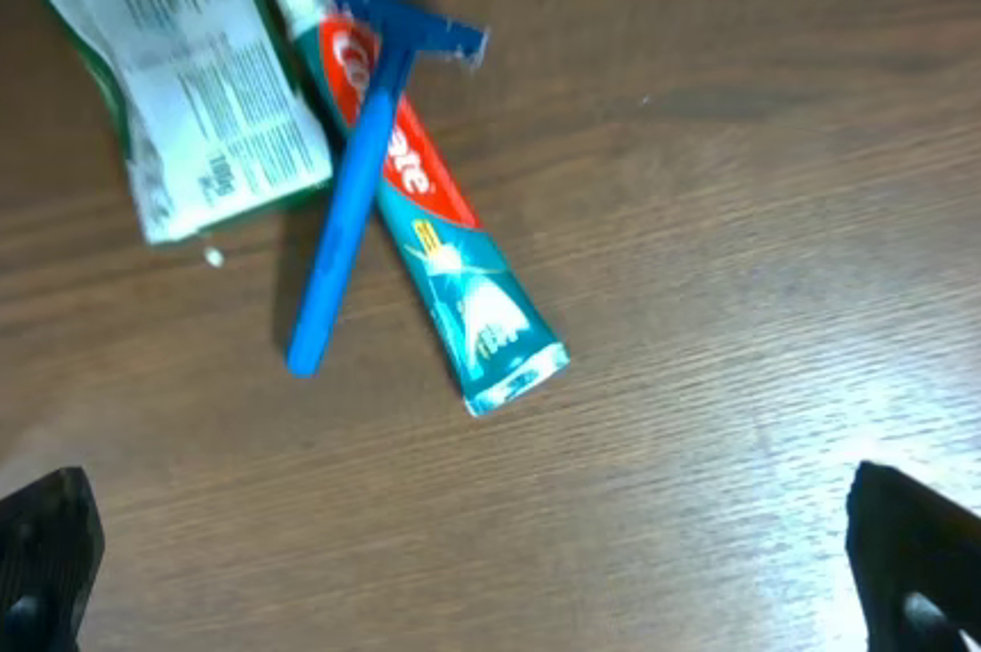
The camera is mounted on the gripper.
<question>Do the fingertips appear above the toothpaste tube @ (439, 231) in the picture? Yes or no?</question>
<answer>no</answer>
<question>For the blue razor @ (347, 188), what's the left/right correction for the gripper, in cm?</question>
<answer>left 2.9 centimeters</answer>
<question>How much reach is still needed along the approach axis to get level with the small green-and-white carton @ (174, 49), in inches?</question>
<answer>about 4.8 inches</answer>
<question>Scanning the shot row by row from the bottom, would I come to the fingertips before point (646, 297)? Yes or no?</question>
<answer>yes</answer>
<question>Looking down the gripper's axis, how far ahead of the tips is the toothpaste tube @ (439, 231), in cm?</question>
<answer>about 12.1 centimeters</answer>
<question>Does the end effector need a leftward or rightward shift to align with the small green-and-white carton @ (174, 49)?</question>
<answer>left</answer>
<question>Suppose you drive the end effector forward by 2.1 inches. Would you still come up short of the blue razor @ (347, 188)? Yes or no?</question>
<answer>yes</answer>
